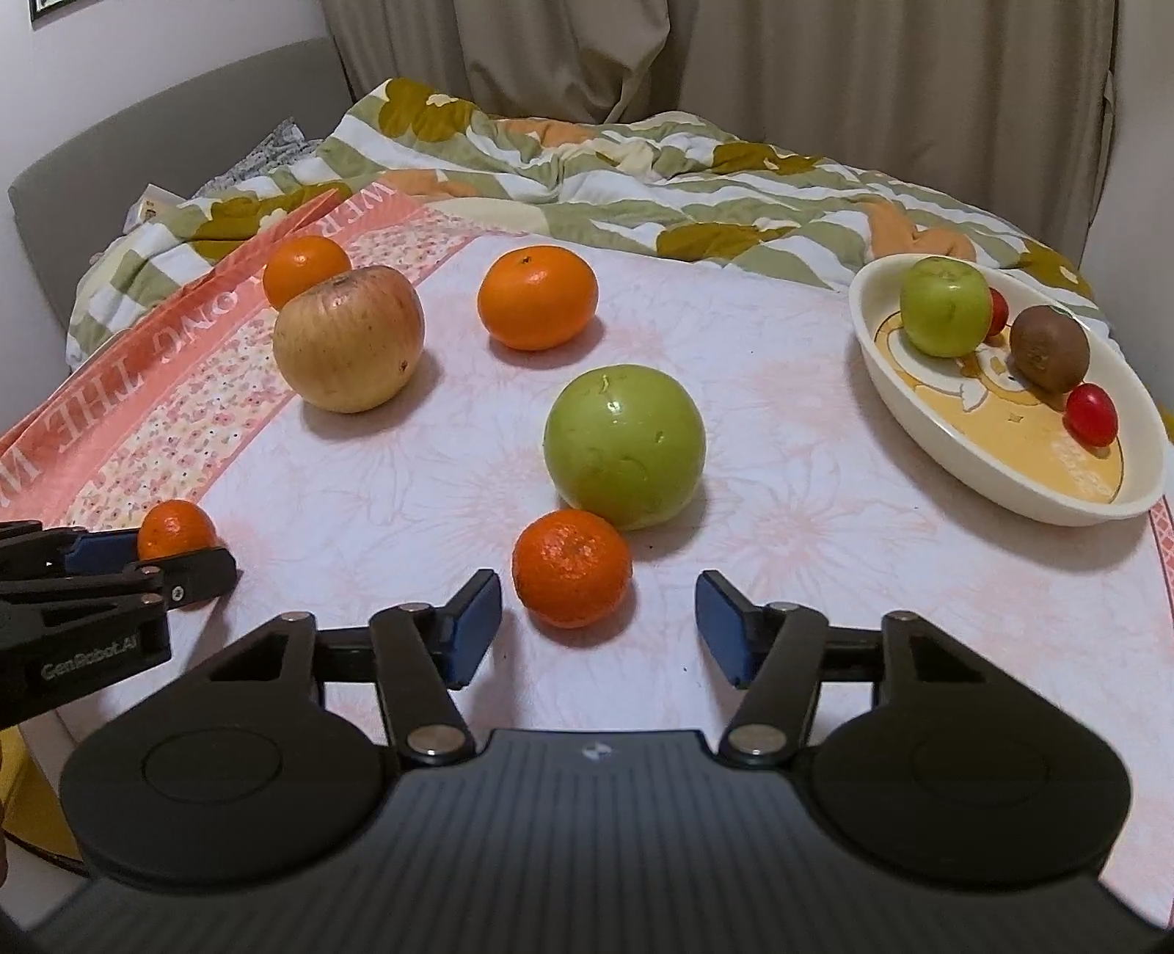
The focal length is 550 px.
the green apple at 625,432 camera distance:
17 cm
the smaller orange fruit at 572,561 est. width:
4 cm
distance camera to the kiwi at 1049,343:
21 cm
